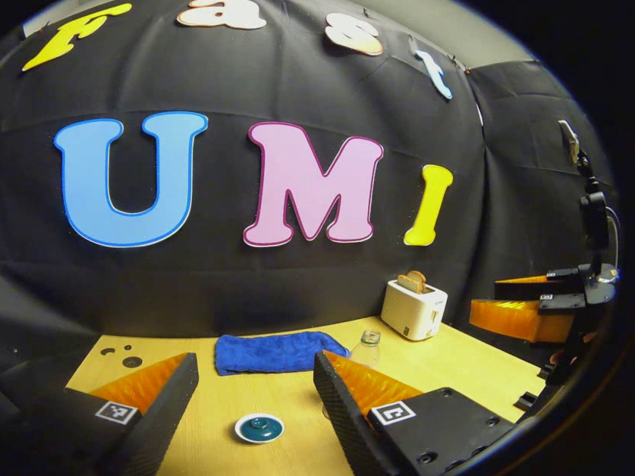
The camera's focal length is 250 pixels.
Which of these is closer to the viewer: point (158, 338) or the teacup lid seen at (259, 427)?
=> The teacup lid seen at (259, 427)
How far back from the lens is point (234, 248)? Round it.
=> About 0.50 meters
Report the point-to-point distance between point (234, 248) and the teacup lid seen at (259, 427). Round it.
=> About 0.41 meters
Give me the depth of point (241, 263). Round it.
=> About 0.52 meters
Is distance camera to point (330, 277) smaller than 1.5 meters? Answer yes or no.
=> Yes
